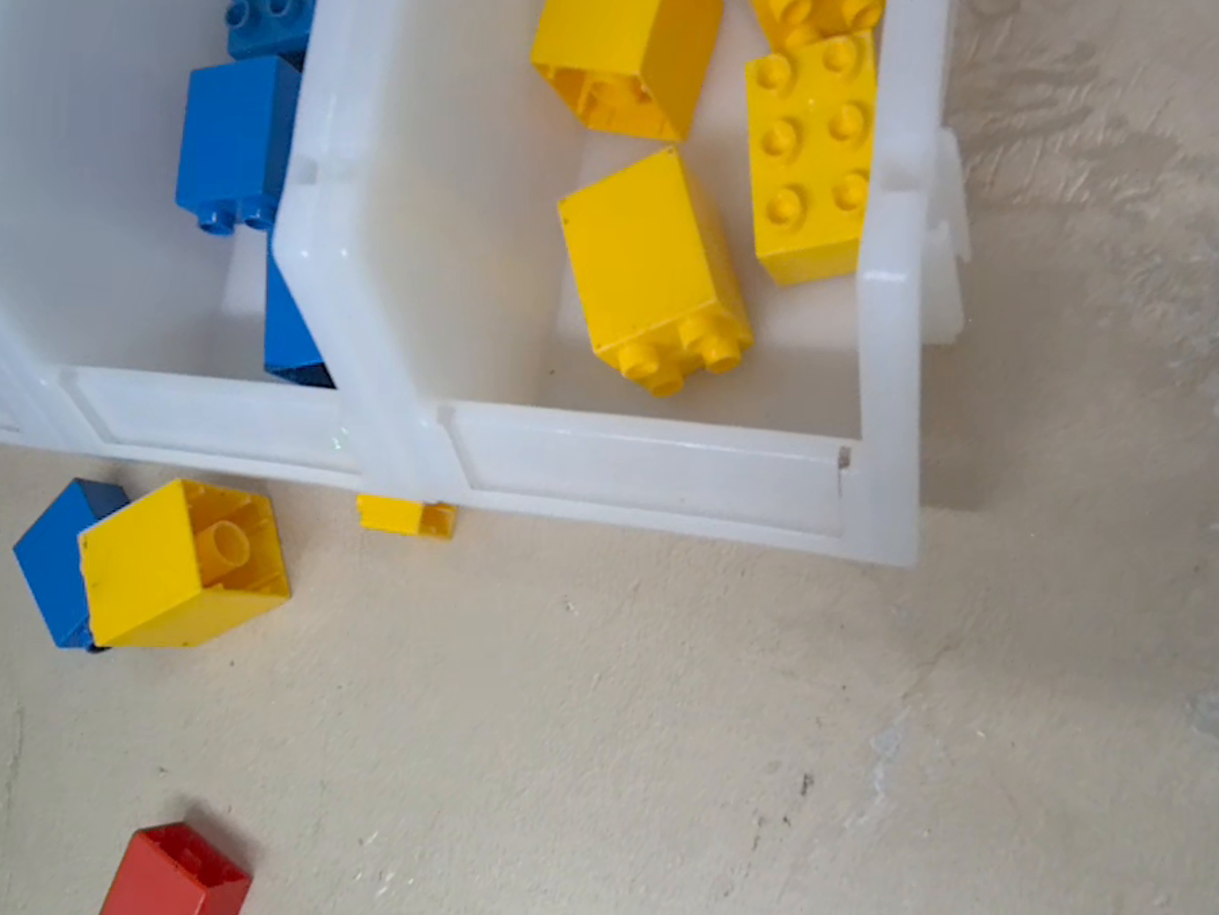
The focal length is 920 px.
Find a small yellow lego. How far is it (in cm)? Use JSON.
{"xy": [640, 226], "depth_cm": 21.2}
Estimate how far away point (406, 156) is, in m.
0.190
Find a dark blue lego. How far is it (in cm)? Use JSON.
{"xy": [242, 96], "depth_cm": 25.5}
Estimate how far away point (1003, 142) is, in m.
0.224
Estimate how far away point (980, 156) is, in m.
0.225
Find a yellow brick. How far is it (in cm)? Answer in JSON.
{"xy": [631, 18], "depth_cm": 21.9}
